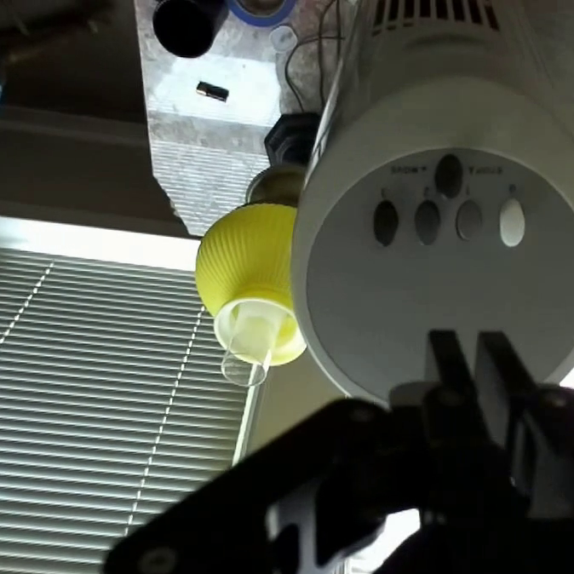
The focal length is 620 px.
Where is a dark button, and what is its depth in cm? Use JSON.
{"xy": [386, 223], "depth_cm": 26.7}
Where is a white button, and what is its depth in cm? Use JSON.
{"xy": [511, 223], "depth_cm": 26.2}
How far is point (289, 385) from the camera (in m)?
1.08
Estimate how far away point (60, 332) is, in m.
1.12
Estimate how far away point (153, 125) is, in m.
1.04
